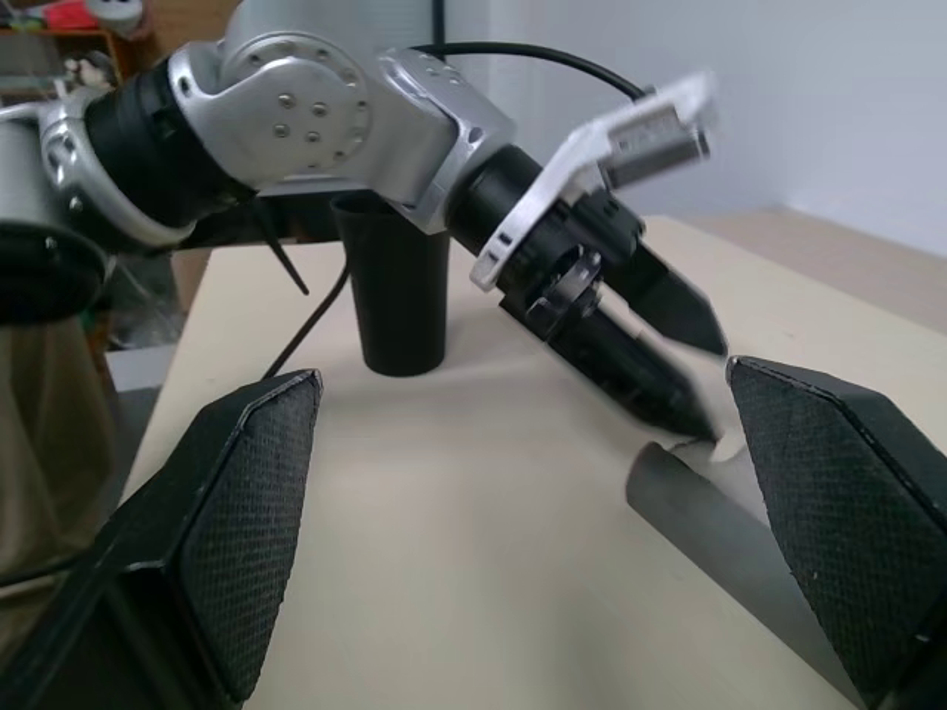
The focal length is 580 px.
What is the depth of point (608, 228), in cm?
22.7
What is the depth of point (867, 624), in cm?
6.6
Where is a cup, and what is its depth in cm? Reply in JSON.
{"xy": [391, 281], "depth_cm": 35.5}
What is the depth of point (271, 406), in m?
0.08
